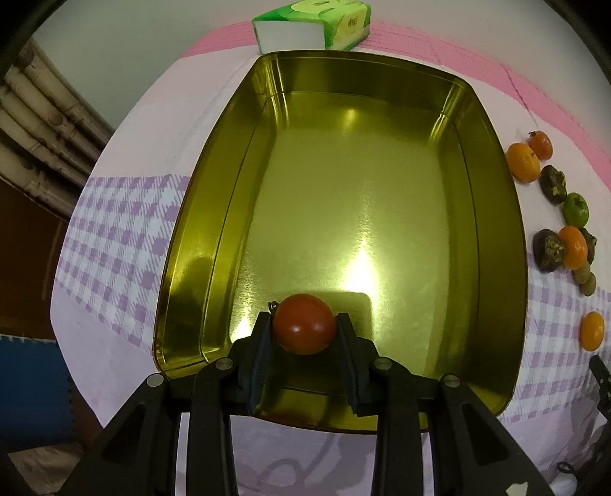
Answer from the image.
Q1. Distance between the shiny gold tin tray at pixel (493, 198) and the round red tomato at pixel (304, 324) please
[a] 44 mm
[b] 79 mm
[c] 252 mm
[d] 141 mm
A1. [d] 141 mm

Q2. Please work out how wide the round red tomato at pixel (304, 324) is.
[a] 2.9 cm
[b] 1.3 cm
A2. [a] 2.9 cm

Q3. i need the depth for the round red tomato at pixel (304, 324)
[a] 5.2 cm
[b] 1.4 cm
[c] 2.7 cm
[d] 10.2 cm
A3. [d] 10.2 cm

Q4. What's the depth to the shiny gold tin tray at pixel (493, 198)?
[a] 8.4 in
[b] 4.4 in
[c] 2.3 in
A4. [b] 4.4 in

